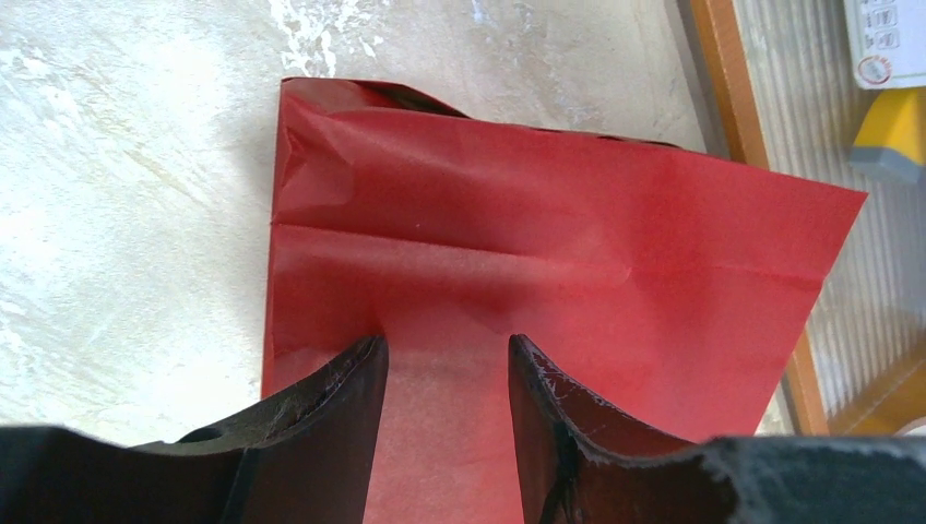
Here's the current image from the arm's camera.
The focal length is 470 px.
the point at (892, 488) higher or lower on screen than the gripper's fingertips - lower
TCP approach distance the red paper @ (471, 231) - 1.3 in
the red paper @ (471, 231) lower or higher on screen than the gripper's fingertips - higher
